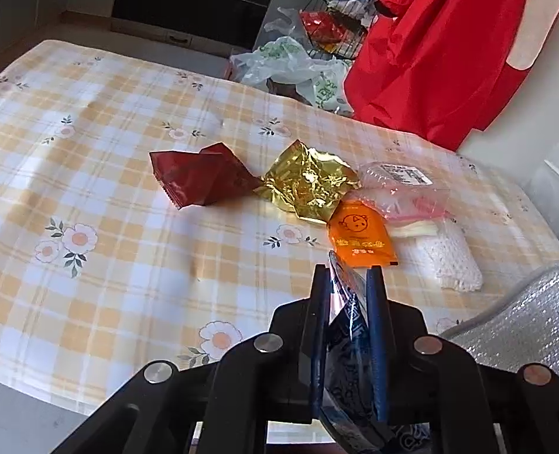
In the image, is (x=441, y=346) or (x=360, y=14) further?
(x=360, y=14)

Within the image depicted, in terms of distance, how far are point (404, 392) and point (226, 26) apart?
2.078 meters

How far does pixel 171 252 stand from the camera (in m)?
0.351

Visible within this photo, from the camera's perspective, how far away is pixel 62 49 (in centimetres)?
54.2

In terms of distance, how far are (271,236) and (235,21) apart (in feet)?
5.820

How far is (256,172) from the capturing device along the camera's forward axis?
0.482m

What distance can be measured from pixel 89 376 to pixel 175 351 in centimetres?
7.9

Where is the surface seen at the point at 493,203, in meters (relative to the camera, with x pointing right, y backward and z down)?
(0.451, -0.667, -0.041)

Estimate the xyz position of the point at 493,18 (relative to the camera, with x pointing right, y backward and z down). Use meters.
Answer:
(0.399, -0.512, -0.396)

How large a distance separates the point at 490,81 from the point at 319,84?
71.7 centimetres

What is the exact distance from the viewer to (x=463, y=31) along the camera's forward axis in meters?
0.546

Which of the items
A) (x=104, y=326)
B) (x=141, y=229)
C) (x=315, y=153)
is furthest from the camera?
(x=315, y=153)

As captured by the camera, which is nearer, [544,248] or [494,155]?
[544,248]

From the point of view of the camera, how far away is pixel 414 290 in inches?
16.44

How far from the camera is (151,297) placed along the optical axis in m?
0.310

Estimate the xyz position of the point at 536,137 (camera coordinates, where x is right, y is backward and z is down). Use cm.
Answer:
(66.0, -73.9, -21.9)

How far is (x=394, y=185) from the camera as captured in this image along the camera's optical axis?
445mm

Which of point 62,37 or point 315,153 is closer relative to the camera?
point 315,153

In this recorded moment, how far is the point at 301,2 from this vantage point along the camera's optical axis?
1642 millimetres

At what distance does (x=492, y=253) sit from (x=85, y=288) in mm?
585

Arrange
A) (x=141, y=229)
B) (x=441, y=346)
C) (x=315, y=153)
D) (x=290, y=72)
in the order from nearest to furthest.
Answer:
(x=441, y=346)
(x=141, y=229)
(x=315, y=153)
(x=290, y=72)

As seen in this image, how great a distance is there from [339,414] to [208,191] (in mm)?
323

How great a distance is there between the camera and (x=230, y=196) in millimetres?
433
